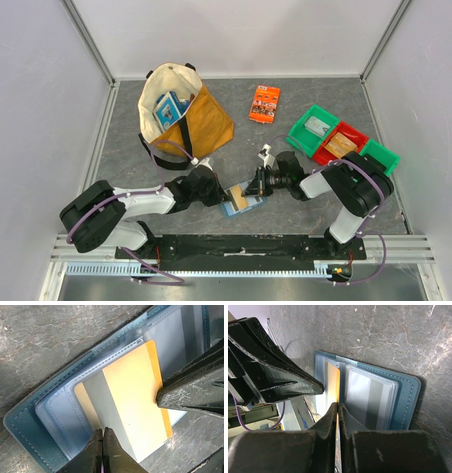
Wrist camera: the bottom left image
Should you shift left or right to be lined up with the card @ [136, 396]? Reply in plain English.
right

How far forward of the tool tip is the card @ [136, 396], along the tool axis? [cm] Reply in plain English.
2.3 cm forward.

